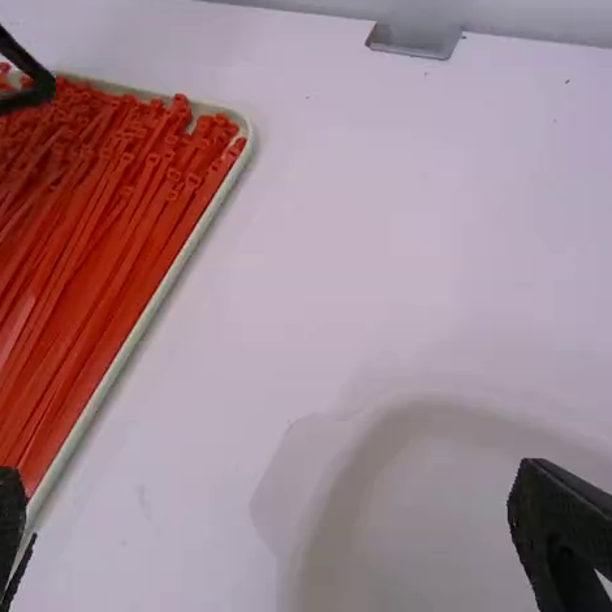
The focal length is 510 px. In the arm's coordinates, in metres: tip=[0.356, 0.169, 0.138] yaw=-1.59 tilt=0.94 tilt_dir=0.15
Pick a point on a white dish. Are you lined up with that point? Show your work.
White dish: at (421, 509)
Where the gripper would land if it went straight down: (350, 535)
Offset right in the image ~ 0.034 m
Offset up in the image ~ 0.011 m
Image right, in the arm's axes = (cos(yaw), sin(yaw)) = (cos(-1.59), sin(-1.59)) = (-0.019, -1.000)
Image up, in the arm's axes = (-sin(yaw), cos(yaw)) = (1.000, -0.019)
Move = offset right * image right + offset up * image up = 0.034 * (-0.019, -1.000) + 0.011 * (1.000, -0.019) = (0.010, -0.034) m
Goal = tip + move = (0.356, 0.169) + (0.010, -0.034) = (0.366, 0.135) m
Length of the move = sqrt(0.010**2 + (-0.034)**2) = 0.035 m
Lined up (within 0.02 m)? 0.035 >= 0.02, so no
